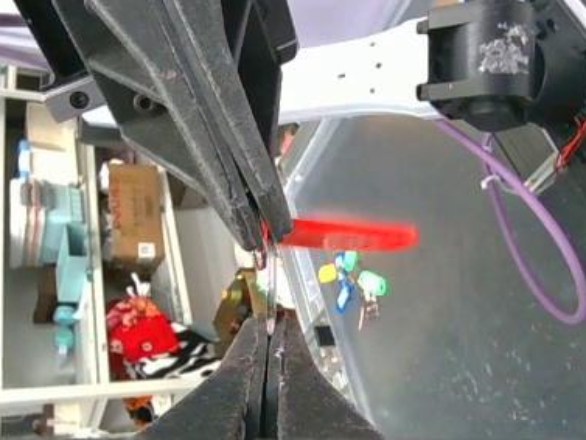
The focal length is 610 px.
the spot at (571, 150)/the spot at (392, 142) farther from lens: The spot at (392, 142)
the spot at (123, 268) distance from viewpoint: 2.3 m
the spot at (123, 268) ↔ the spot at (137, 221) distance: 0.2 m
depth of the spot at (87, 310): 2.1 m
